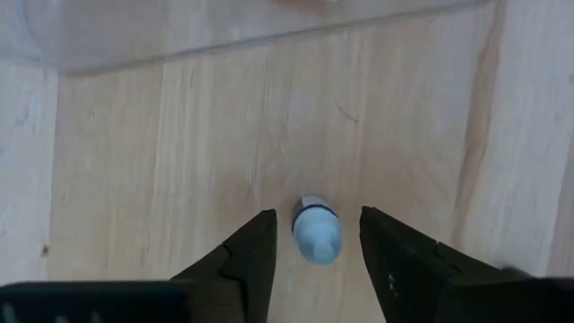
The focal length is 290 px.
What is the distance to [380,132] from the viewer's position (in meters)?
0.131

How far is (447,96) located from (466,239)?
0.217 ft

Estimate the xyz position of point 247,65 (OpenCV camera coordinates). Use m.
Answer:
(-0.018, -0.044, 0.129)

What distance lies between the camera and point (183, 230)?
0.134 metres

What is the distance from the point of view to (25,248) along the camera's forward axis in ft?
0.441

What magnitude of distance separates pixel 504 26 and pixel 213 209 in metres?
0.154

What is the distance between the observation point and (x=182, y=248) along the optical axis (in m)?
0.134

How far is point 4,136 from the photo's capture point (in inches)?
5.18

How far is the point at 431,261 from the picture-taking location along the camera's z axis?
0.064 metres

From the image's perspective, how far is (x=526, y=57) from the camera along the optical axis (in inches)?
5.06

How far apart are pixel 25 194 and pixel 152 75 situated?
81 millimetres

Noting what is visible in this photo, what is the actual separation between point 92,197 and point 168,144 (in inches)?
1.70

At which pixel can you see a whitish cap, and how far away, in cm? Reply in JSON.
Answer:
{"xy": [316, 235], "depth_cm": 9.8}

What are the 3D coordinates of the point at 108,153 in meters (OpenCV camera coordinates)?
(-0.082, -0.005, 0.132)

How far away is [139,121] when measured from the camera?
13.1 centimetres
